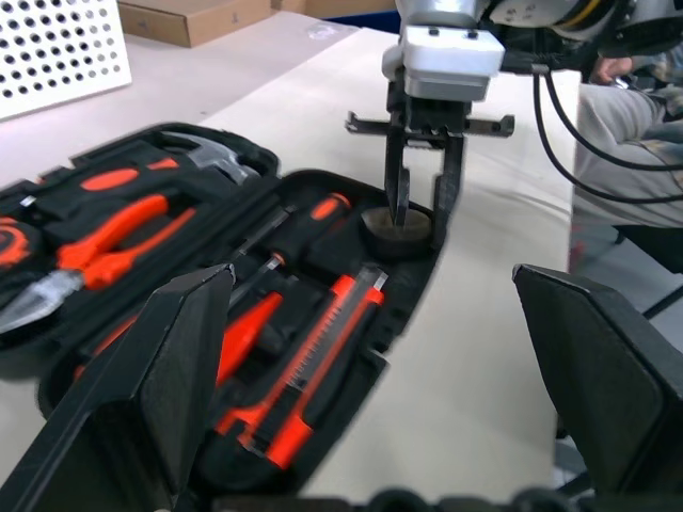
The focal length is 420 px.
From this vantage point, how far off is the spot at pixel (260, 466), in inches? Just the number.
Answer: 7.0
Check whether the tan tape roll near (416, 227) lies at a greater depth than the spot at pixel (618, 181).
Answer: no
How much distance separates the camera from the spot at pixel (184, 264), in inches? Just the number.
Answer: 10.0
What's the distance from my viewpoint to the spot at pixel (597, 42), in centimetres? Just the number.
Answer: 30.7
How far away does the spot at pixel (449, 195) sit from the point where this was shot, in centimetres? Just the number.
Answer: 27.9
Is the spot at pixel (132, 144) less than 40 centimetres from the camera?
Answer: yes
